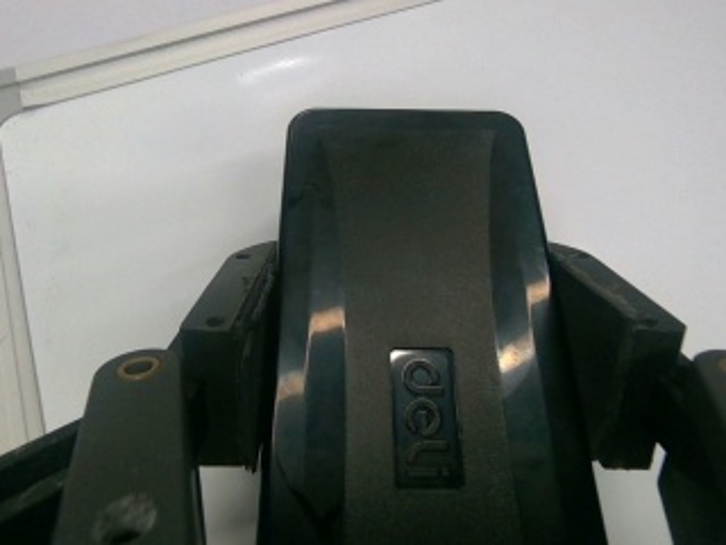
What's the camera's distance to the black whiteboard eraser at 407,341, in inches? Depth: 3.2in.
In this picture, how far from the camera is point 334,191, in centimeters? Approximately 9.5cm.
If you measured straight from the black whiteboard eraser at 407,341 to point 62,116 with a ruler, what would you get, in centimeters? I get 12.0cm.
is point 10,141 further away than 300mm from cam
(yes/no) no
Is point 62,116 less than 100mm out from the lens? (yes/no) no
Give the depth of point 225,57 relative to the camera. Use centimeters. Somewhere near 14.9cm.
